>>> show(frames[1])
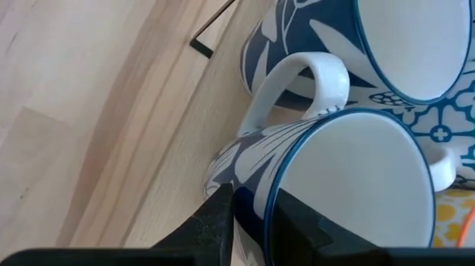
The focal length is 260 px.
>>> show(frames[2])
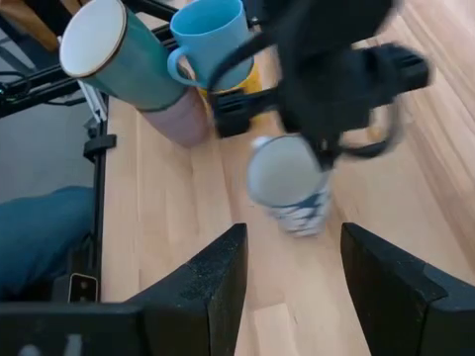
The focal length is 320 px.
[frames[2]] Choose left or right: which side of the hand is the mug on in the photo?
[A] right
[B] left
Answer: B
